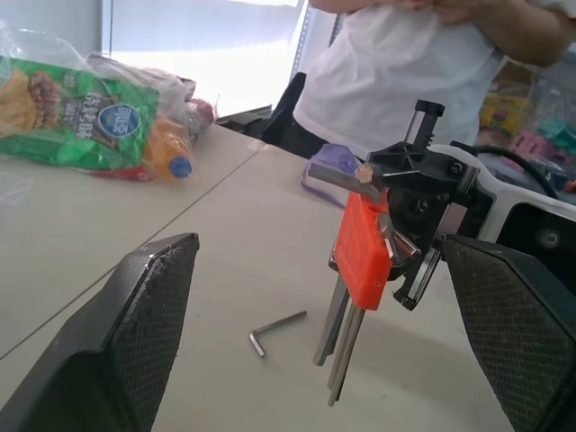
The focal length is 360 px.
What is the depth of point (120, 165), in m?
0.444
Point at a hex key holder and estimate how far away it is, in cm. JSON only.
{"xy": [255, 333], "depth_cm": 30.4}
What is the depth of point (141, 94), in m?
0.498
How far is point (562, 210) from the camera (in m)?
0.154
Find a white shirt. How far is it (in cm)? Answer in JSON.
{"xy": [392, 58], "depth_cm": 68.7}
